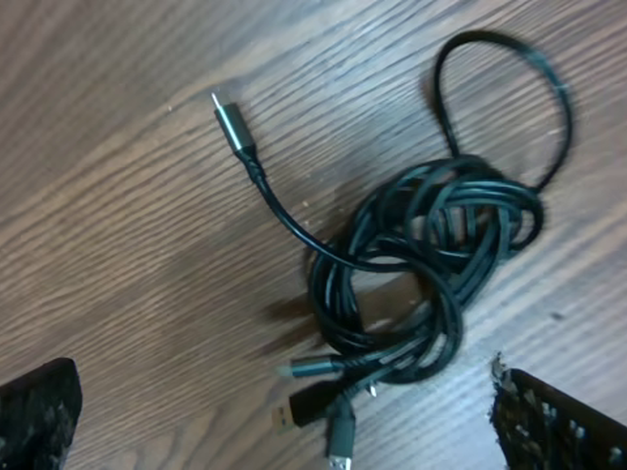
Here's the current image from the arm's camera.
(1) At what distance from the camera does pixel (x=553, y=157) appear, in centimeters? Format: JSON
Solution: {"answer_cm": 21.8}
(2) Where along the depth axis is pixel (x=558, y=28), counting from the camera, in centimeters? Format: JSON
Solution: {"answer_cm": 20.6}
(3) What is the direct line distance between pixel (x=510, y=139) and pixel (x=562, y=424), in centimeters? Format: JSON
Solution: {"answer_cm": 17.2}
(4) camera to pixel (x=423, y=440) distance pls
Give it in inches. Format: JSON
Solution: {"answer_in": 10.0}
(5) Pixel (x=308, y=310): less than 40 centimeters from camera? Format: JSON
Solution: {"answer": true}
